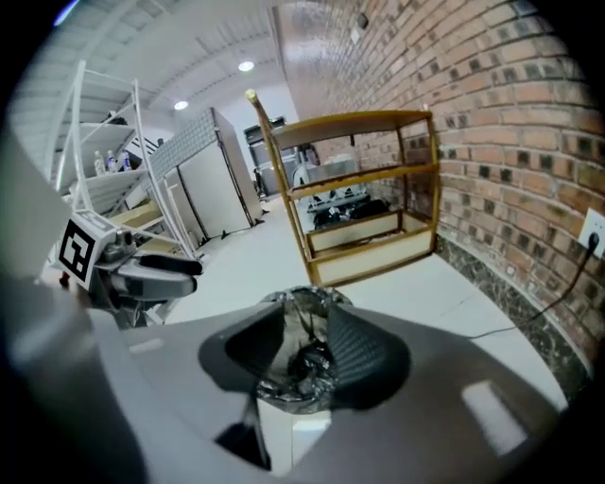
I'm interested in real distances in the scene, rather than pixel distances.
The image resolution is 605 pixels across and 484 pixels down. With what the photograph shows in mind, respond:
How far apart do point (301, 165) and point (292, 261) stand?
869mm

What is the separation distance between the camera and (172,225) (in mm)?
920

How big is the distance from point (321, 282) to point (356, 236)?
0.394 m

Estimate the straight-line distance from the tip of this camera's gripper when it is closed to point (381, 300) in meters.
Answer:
0.553

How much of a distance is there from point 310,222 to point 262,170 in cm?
397.6

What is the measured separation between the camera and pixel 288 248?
1152mm

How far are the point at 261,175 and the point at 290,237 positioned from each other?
412.8 cm

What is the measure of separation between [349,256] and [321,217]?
2.306 feet

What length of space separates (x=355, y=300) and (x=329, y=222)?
68.9 cm

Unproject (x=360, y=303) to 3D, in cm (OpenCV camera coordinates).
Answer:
(22.7, 27.0, 52.8)

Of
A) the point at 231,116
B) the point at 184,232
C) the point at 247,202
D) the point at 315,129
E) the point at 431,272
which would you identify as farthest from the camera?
the point at 231,116

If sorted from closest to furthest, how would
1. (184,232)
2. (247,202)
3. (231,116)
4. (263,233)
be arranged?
(184,232) → (263,233) → (247,202) → (231,116)

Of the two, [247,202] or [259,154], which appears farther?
[259,154]

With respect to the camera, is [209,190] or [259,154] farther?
[259,154]

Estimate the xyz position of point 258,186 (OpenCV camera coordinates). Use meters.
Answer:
(-1.449, -1.598, 4.256)

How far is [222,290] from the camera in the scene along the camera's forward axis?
2.763 ft

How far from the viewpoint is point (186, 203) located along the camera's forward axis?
6.036 ft

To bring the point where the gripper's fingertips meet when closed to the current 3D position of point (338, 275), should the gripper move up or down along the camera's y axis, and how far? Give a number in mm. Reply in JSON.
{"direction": "down", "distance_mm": 114}

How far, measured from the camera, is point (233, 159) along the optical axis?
176.7cm

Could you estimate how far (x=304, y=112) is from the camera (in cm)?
288.8

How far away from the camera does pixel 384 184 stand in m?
0.992

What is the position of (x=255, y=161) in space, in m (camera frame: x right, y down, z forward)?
(-1.700, -2.656, 4.503)

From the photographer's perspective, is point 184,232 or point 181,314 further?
point 184,232

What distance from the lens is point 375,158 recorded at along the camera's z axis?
97.7 centimetres

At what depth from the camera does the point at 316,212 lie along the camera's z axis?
1.327 meters

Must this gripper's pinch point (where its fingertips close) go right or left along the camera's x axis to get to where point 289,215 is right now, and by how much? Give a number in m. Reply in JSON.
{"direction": "left", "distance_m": 0.046}

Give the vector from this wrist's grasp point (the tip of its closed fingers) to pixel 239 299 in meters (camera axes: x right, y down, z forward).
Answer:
(-0.361, 0.298, 0.627)
